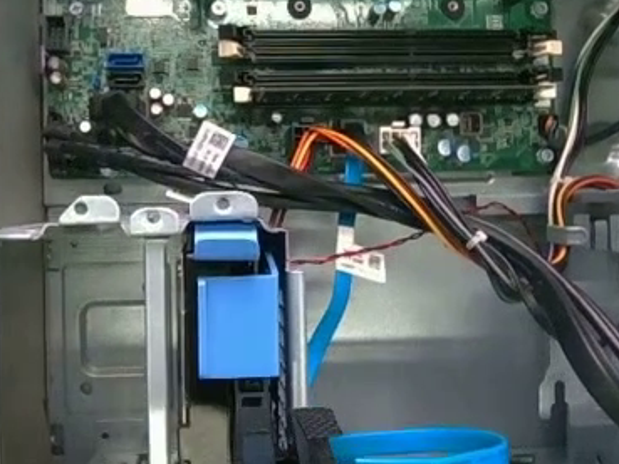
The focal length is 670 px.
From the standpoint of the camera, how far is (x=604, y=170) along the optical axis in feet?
1.151

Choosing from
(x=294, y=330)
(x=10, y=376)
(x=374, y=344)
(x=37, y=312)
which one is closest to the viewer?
(x=294, y=330)

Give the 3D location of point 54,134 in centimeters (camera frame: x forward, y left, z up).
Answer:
(27.2, 10.8, 4.1)

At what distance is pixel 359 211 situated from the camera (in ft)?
0.879

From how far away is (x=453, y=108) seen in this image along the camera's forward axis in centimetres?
32.2

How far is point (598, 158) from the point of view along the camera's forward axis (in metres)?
0.350

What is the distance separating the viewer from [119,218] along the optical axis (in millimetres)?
168

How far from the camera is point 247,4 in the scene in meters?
0.308

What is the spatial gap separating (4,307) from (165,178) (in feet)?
0.251

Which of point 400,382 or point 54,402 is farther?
point 400,382

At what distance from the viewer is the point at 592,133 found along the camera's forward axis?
349 millimetres

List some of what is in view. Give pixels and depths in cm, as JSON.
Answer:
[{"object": "disk", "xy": [234, 319], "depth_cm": 17.3}]

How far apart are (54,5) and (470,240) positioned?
211 mm

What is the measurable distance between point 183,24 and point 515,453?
26.9 centimetres

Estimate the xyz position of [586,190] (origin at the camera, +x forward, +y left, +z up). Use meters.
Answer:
(0.311, -0.123, 0.019)

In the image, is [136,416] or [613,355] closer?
[613,355]

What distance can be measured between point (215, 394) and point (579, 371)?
13.0 centimetres

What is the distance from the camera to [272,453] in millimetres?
168
